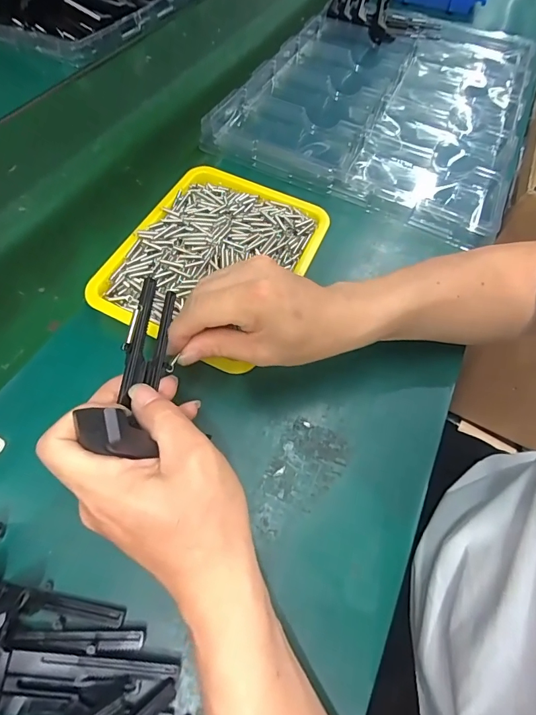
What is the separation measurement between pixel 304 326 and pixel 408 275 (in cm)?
12.2

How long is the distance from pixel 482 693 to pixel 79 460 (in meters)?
0.297

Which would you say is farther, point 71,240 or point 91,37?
point 91,37

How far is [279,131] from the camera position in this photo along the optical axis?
1.740ft

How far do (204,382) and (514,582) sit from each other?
26.7 centimetres

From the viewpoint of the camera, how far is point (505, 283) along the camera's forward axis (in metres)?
0.345

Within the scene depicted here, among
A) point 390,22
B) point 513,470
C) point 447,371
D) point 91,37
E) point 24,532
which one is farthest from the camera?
point 390,22

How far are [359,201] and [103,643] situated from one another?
1.475 ft

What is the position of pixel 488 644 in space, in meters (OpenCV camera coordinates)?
(0.149, 0.188, 0.322)

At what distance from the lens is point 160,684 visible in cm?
27.7

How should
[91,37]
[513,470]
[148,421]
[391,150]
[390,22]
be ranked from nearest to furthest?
[148,421], [513,470], [391,150], [91,37], [390,22]

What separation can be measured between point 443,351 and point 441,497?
0.187 metres

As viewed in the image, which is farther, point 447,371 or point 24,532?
point 447,371

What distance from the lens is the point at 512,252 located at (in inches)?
13.97

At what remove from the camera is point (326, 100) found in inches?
21.85

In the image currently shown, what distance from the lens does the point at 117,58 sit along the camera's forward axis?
0.608m

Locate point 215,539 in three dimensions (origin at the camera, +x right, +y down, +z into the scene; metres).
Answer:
(-0.027, 0.089, 0.227)

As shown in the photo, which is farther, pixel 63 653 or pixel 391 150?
pixel 391 150

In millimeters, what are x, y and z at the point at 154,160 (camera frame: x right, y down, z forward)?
(-147, -257, 490)

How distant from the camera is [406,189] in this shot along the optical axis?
0.519m

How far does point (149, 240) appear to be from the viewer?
0.392m

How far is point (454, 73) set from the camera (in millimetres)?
620

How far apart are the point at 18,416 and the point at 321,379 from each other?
258 millimetres
